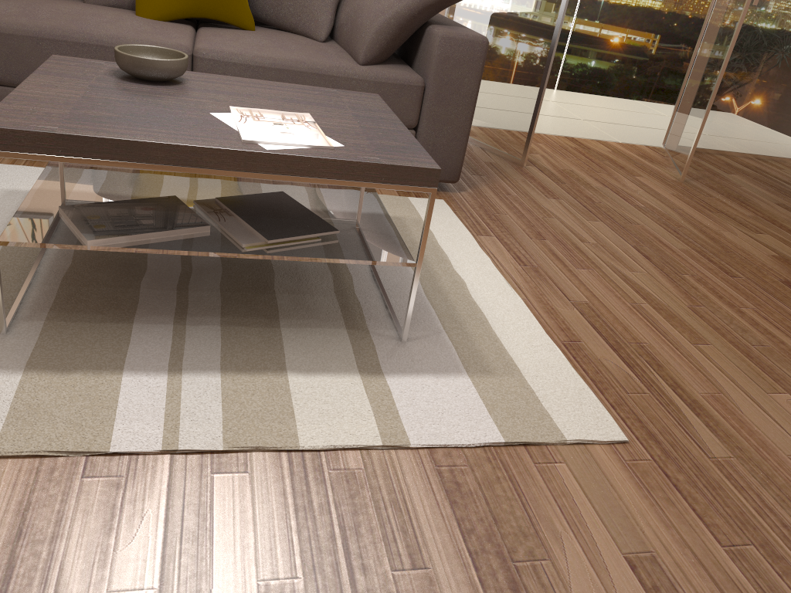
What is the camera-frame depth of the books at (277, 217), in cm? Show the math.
Opposite edges: (217, 197), (338, 230)
Physical span across the line of sight ≈ 38.1 cm
Span in the image = √((338 − 217)² + (230 − 197)²) = 125 px
Focal length ≈ 690 px
Depth = focal length × physical span ÷ span in the image = 690 × 38.1 ÷ 125 = 210.3 cm
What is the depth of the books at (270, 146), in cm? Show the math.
Opposite edges: (210, 114), (342, 146)
Physical span across the line of sight ≈ 37.9 cm
Span in the image = √((342 − 210)² + (146 − 114)²) = 136 px
Depth = focal length × physical span ÷ span in the image = 690 × 37.9 ÷ 136 = 192.3 cm
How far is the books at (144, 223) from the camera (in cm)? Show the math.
Opposite edges: (68, 227), (200, 217)
Physical span across the line of sight ≈ 36.9 cm
Span in the image = √((200 − 68)² + (227 − 217)²) = 132 px
Depth = focal length × physical span ÷ span in the image = 690 × 36.9 ÷ 132 = 192.9 cm
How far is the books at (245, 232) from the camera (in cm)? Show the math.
Opposite edges: (196, 200), (313, 243)
Physical span across the line of sight ≈ 37.4 cm
Span in the image = √((313 − 196)² + (243 − 200)²) = 125 px
Depth = focal length × physical span ÷ span in the image = 690 × 37.4 ÷ 125 = 206.4 cm
